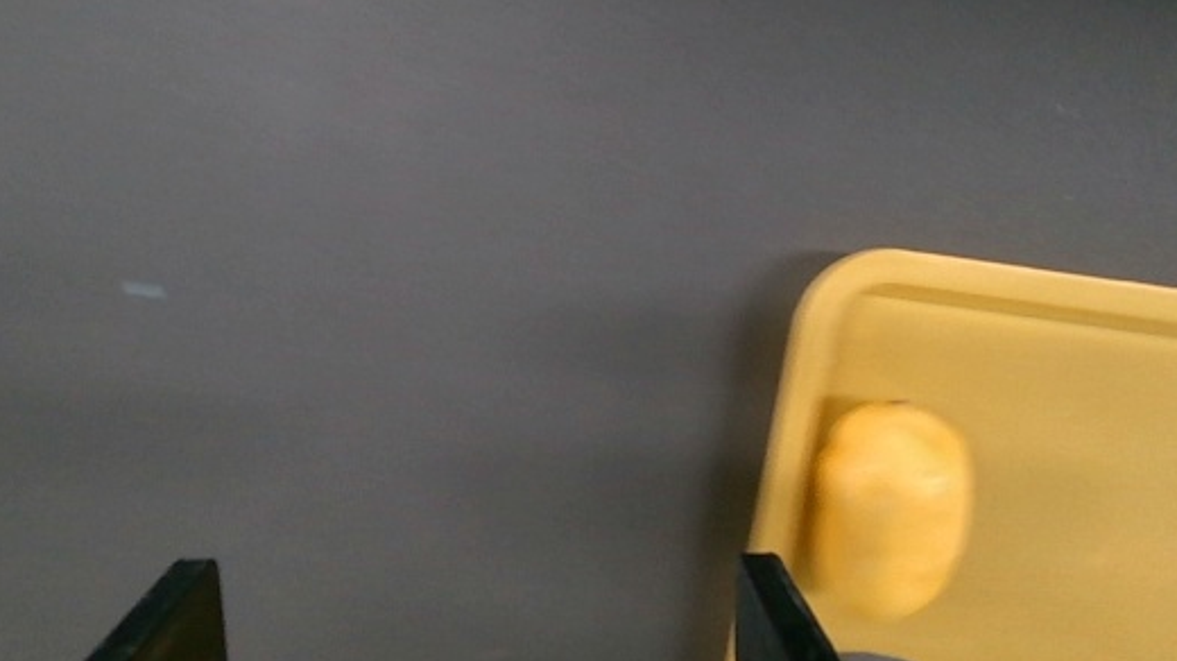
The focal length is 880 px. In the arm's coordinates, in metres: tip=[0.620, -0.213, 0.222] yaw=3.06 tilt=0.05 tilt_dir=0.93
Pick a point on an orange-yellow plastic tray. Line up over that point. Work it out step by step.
Orange-yellow plastic tray: at (1101, 395)
Spot straight below the gripper: (527, 355)
Offset right in the image ~ 0.250 m
Offset up in the image ~ -0.022 m
Image right, in the arm's axes = (cos(yaw), sin(yaw)) = (cos(3.06), sin(3.06)) = (-0.997, 0.082)
Image up, in the arm's axes = (-sin(yaw), cos(yaw)) = (-0.082, -0.997)
Move = offset right * image right + offset up * image up = 0.250 * (-0.997, 0.082) + (-0.022) * (-0.082, -0.997) = (-0.247, 0.042) m
Goal = tip + move = (0.620, -0.213) + (-0.247, 0.042) = (0.373, -0.171) m
Distance to move = sqrt((-0.247)**2 + 0.042**2) = 0.251 m
Lined up already (within 0.02 m)? 0.251 >= 0.02, so no
